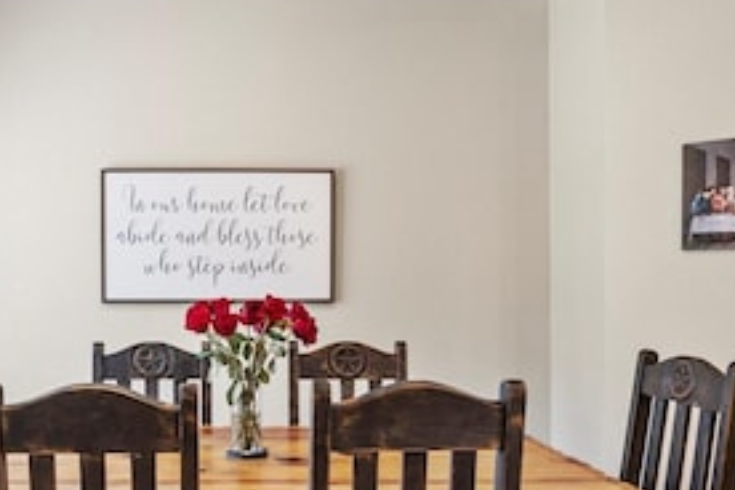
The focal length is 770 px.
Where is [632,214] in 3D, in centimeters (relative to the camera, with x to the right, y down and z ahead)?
(102, -11, 328)

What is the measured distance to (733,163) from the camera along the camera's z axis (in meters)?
3.08

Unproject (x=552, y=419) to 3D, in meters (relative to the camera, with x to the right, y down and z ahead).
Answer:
(0.83, 0.82, 3.73)

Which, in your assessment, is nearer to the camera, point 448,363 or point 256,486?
point 256,486

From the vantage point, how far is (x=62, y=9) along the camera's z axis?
3.45 meters

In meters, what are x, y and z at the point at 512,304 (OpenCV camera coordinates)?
(0.65, 0.29, 3.75)

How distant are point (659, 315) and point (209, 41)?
2264mm

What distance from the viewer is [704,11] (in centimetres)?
318

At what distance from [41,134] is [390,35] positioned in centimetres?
170

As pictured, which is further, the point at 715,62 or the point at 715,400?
the point at 715,62

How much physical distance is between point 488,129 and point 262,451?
2157 millimetres

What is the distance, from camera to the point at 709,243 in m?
3.11

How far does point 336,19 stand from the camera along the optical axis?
12.1 feet

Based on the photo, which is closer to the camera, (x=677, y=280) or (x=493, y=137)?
(x=677, y=280)

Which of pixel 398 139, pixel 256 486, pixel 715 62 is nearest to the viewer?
pixel 256 486

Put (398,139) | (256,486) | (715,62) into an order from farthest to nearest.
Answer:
(398,139), (715,62), (256,486)

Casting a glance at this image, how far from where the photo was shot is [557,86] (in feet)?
12.4

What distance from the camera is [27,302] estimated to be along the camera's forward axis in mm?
3356

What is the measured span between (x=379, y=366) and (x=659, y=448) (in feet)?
3.00

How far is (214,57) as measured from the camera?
11.7 ft

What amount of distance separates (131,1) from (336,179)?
4.15 ft

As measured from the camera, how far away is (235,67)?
11.8 ft

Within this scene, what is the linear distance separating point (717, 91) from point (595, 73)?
49cm
